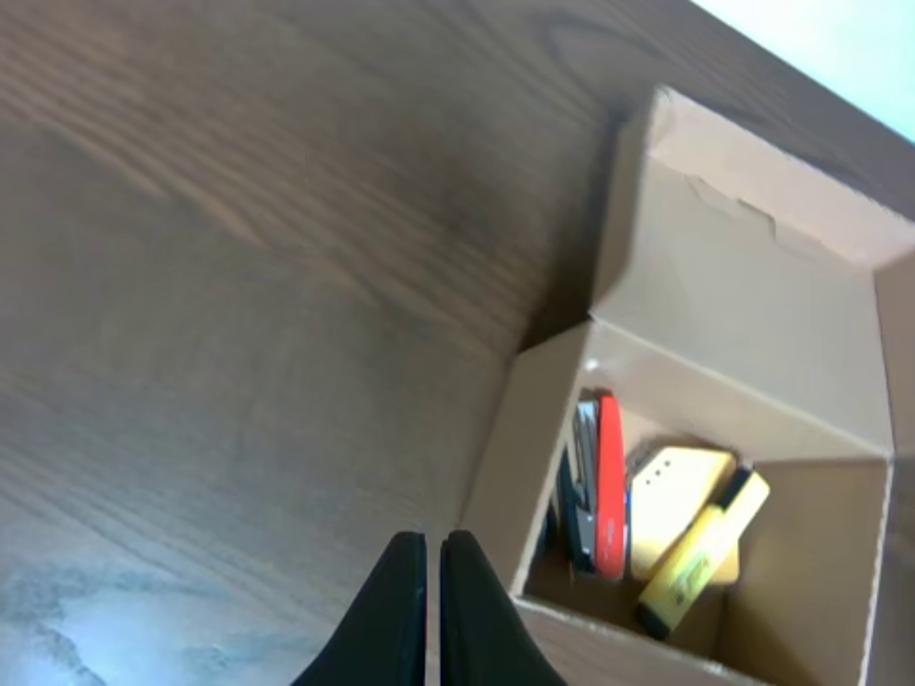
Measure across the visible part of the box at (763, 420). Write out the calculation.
Real size ≈ 19.6 cm
Edge pixels: (562, 333), (891, 476)
Size in the image = √((891 - 562)² + (476 - 333)²) = 359 px
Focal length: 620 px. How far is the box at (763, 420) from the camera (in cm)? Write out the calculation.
Distance from the camera = focal length × real size / size in the image = 620 × 19.6 / 359 = 33.8 cm
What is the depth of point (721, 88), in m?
0.49
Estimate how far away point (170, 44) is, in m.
0.37
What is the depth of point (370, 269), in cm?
37.8
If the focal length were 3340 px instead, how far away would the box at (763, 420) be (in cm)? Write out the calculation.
Distance from the camera = focal length × real size / size in the image = 3340 × 19.6 / 359 = 182.4 cm
